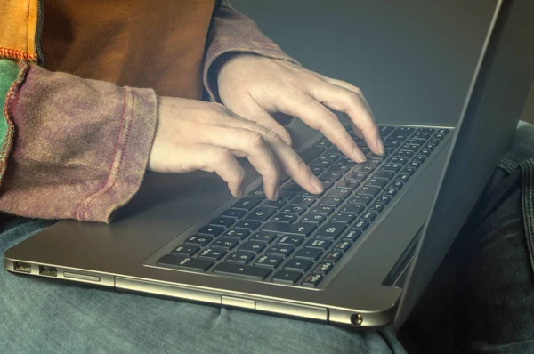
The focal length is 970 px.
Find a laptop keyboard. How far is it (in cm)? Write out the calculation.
Location: (306, 217)
Edges: (159, 265), (448, 132)
Apparent size = sqrt((448 - 159)^2 + (265 - 132)^2) = 318 px
Physical size ≈ 25.2 cm
Distance = focal length * physical size / apparent size = 970 * 25.2 / 318 = 76.9 cm
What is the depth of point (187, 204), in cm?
82.9
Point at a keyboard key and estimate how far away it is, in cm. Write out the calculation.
Location: (242, 270)
Edges: (214, 268), (269, 273)
Apparent size = sqrt((269 - 214)^2 + (273 - 268)^2) = 55 px
Physical size ≈ 3.9 cm
Distance = focal length * physical size / apparent size = 970 * 3.9 / 55 = 68.8 cm
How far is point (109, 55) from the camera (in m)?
0.963
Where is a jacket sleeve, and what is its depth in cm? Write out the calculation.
Location: (235, 42)
Edges: (204, 62), (259, 29)
Apparent size = sqrt((259 - 204)^2 + (62 - 29)^2) = 64 px
Physical size ≈ 6.9 cm
Distance = focal length * physical size / apparent size = 970 * 6.9 / 64 = 104.6 cm
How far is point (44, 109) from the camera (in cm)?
78.8
